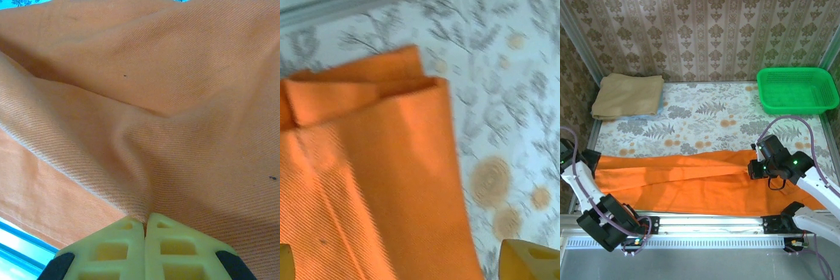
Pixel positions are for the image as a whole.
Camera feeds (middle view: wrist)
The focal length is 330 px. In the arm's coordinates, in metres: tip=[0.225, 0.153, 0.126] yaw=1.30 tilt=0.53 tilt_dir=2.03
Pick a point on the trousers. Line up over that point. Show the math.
Trousers: pixel (368, 187)
Where the gripper would land: (326, 187)
Offset right in the picture ≈ 0.024 m
Offset up in the picture ≈ -0.003 m
Picture right, in the arm's axes = (cos(yaw), sin(yaw)) = (cos(1.30), sin(1.30)) = (0.267, 0.964)
Picture up, in the arm's axes = (-sin(yaw), cos(yaw)) = (-0.964, 0.267)
Move = offset right · picture right + offset up · picture up = 0.024 · (0.267, 0.964) + (-0.003) · (-0.964, 0.267) = (0.009, 0.022) m
Goal = tip + move = (0.225, 0.153) + (0.009, 0.022) = (0.234, 0.175) m
Distance to move = √(0.009² + 0.022²) = 0.024 m
Lined up already (within 0.02 m)? 0.024 ≥ 0.02, so no
